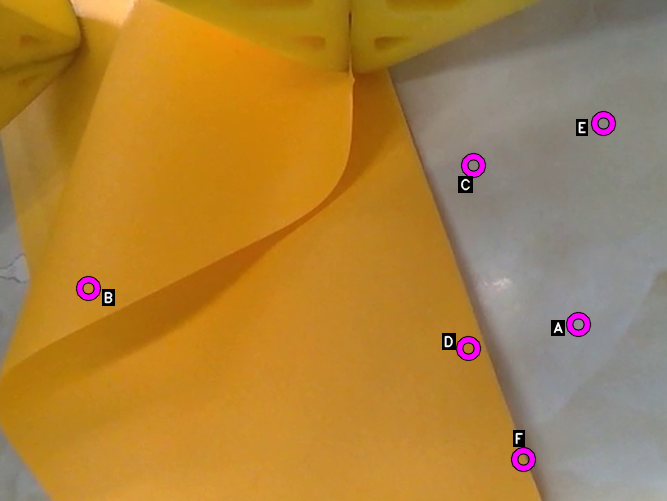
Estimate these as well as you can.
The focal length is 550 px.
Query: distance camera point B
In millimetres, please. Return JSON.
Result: {"answer_mm": 114}
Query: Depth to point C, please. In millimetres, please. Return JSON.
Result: {"answer_mm": 86}
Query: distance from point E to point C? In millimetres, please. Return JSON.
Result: {"answer_mm": 20}
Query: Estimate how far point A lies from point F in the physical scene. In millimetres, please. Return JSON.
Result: {"answer_mm": 22}
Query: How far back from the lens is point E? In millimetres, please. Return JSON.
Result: {"answer_mm": 78}
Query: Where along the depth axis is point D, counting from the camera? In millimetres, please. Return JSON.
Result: {"answer_mm": 85}
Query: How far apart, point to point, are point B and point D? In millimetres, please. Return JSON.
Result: {"answer_mm": 77}
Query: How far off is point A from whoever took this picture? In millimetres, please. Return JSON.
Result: {"answer_mm": 79}
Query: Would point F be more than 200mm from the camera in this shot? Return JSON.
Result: {"answer": false}
